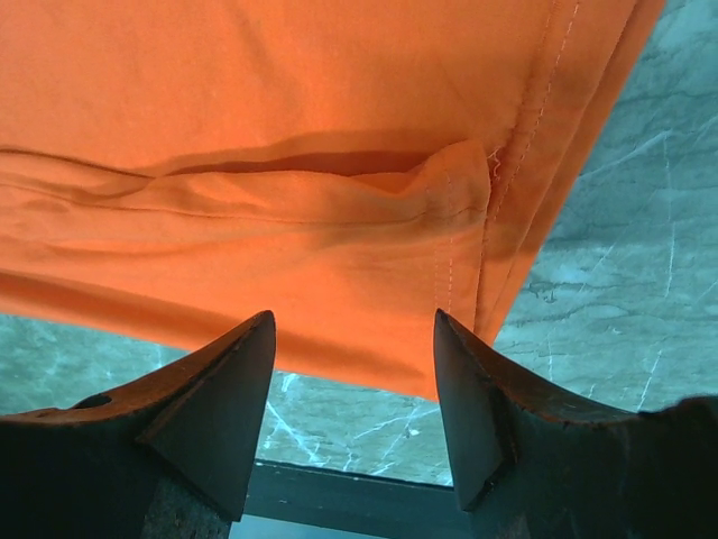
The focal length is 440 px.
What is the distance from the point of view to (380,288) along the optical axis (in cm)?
18.2

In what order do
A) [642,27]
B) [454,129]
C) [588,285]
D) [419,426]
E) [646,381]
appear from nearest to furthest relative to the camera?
[642,27] → [454,129] → [588,285] → [646,381] → [419,426]

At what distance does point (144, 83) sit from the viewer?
0.144 meters

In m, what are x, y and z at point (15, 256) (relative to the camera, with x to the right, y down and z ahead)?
(-0.167, -0.005, 0.207)

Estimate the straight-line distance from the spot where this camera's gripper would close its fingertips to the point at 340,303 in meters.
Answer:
0.045

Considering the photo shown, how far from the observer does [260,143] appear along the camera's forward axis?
15.1cm

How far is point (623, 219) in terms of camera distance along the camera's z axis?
14.7 centimetres

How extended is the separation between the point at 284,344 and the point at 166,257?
2.68 inches

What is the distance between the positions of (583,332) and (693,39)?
0.114 meters

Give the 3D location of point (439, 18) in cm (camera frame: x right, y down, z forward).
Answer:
(1.9, -6.6, 11.6)

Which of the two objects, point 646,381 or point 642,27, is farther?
point 646,381

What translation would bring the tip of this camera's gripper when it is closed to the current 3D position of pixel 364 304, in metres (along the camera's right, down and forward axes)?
(0.004, -0.002, 0.042)

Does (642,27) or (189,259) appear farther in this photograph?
(189,259)

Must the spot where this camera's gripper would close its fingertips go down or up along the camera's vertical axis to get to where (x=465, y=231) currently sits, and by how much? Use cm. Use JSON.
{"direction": "up", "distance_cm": 3.0}

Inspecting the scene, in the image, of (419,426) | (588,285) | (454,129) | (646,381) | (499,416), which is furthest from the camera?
(419,426)

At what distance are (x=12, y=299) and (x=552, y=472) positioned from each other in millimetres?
263

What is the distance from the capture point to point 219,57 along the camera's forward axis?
134mm

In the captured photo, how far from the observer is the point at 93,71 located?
0.145m

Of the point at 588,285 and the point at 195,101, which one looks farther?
the point at 588,285

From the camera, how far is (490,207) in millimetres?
148

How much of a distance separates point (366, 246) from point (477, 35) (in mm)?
77

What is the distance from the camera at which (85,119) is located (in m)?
0.158

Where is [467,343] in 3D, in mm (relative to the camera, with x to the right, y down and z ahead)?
(25, 19, 110)

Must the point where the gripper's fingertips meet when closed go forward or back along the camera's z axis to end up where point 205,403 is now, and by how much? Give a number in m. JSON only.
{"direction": "back", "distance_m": 0.062}

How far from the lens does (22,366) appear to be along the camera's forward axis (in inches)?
12.32

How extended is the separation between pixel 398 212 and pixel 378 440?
195 mm

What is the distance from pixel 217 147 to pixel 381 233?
6.6 cm
